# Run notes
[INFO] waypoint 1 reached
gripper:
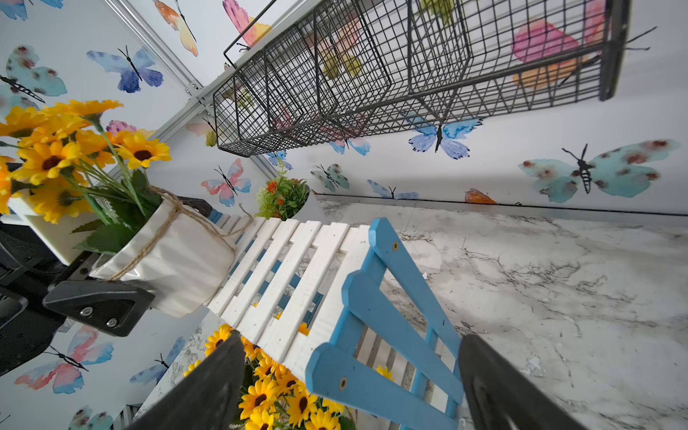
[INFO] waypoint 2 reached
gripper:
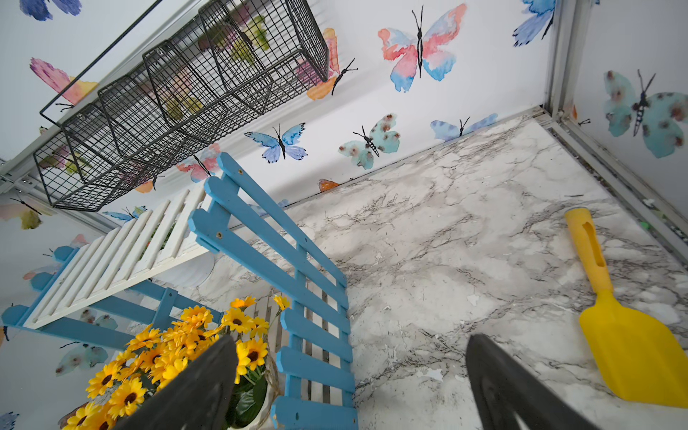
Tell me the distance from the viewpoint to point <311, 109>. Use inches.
20.1 in
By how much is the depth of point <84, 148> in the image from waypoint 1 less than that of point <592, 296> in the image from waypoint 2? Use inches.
3.7 in
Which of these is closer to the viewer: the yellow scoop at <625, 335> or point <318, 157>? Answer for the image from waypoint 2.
The yellow scoop at <625, 335>
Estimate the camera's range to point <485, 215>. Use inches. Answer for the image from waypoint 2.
15.8 in
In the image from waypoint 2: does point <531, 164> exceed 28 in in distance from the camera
No
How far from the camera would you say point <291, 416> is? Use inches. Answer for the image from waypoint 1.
9.7 in
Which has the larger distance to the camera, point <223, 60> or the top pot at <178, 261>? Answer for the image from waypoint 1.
Point <223, 60>
